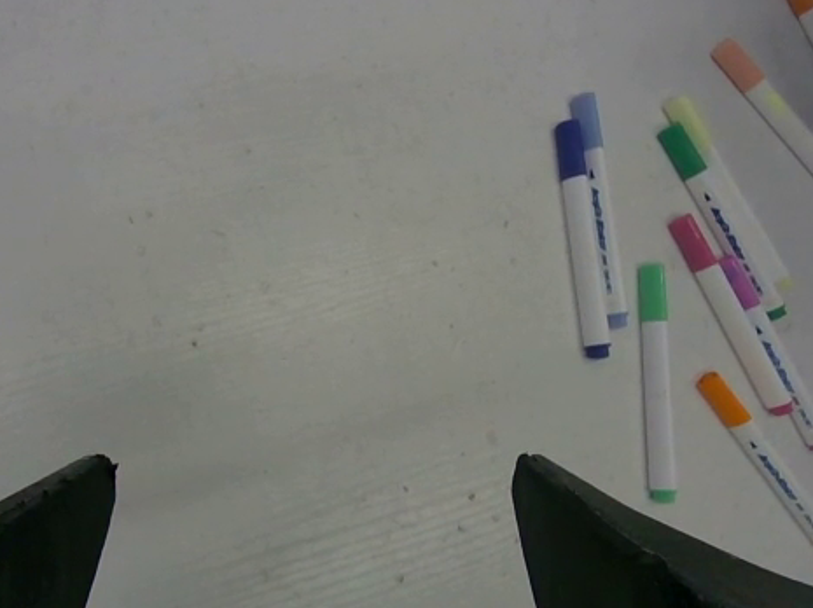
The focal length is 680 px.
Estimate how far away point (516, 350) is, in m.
0.333
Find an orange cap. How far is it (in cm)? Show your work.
Pixel: (722, 400)
Edges: (703, 374), (741, 425)
Span in the image = √((741 − 703)² + (425 − 374)²) = 64 px
Physical span ≈ 3.4 cm
Depth = focal length × physical span ÷ span in the image = 680 × 3.4 ÷ 64 = 36.1 cm
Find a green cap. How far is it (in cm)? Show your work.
Pixel: (675, 140)
Edges: (668, 128), (695, 175)
Span in the image = √((695 − 668)² + (175 − 128)²) = 54 px
Physical span ≈ 3.0 cm
Depth = focal length × physical span ÷ span in the image = 680 × 3.0 ÷ 54 = 37.8 cm
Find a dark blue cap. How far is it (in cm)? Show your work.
Pixel: (567, 131)
Edges: (566, 122), (573, 175)
Span in the image = √((573 − 566)² + (175 − 122)²) = 53 px
Physical span ≈ 2.9 cm
Depth = focal length × physical span ÷ span in the image = 680 × 2.9 ÷ 53 = 37.2 cm
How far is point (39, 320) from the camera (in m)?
0.274
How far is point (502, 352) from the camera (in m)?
0.331
